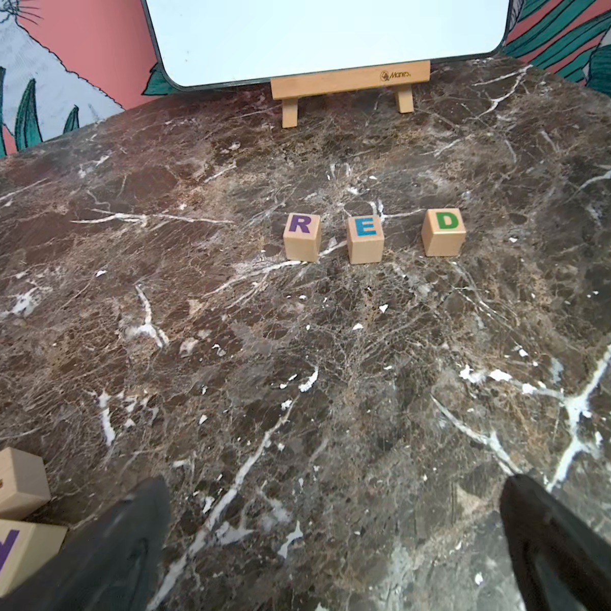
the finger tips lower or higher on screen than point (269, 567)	higher
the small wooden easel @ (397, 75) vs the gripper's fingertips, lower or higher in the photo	higher
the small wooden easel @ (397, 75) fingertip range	44.5 cm
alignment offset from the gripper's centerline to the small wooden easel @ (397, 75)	right 8.0 cm and up 12.5 cm
